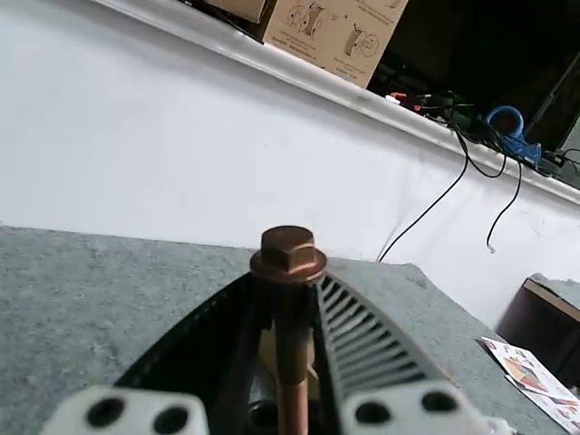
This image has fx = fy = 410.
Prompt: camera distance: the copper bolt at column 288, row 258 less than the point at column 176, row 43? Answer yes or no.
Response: yes

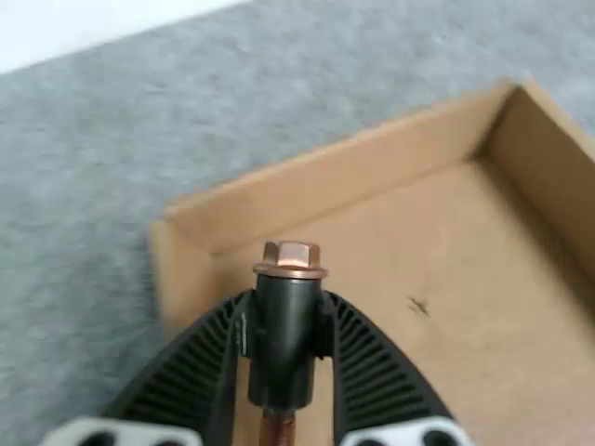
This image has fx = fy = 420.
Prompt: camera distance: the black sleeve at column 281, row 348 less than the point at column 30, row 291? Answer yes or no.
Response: yes

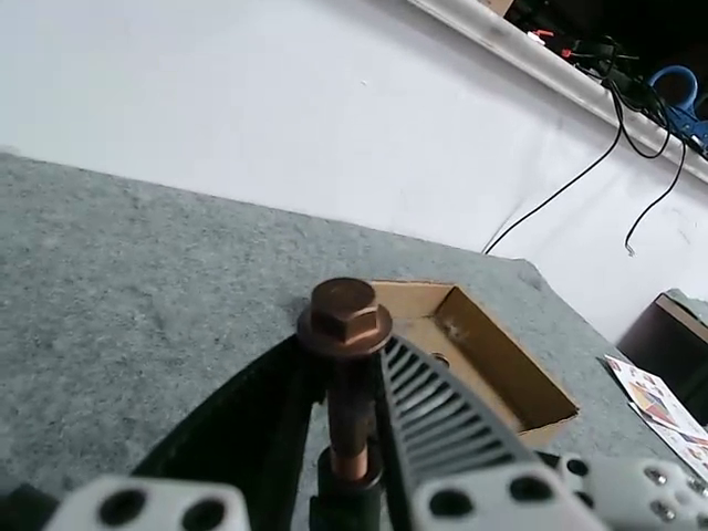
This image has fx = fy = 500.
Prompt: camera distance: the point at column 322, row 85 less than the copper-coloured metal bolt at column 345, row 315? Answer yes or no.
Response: no

